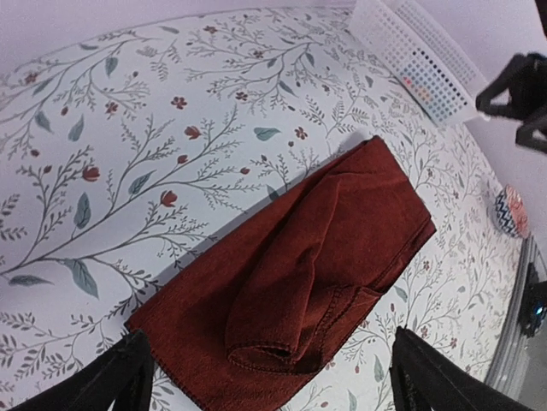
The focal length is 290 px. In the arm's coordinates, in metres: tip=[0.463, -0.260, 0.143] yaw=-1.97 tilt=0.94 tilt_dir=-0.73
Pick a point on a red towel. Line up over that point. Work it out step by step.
Red towel: at (251, 320)
Where the gripper would land: (203, 334)
Error right in the picture: about 0.029 m
Error up in the picture: about 0.012 m
Picture right, in the arm's axes = (cos(yaw), sin(yaw)) = (cos(-1.97), sin(-1.97)) = (-0.389, -0.921)
Picture up, in the arm's axes = (-sin(yaw), cos(yaw)) = (0.921, -0.389)
Move = error right * picture right + error up * picture up = 0.029 * (-0.389, -0.921) + 0.012 * (0.921, -0.389) = (0.000, -0.031) m
Goal = tip + move = (0.463, -0.260) + (0.000, -0.031) = (0.463, -0.291) m
Length of the move = sqrt(0.000^2 + (-0.031)^2) = 0.031 m
Lined up before moving (within 0.02 m)? 0.031 >= 0.02, so no
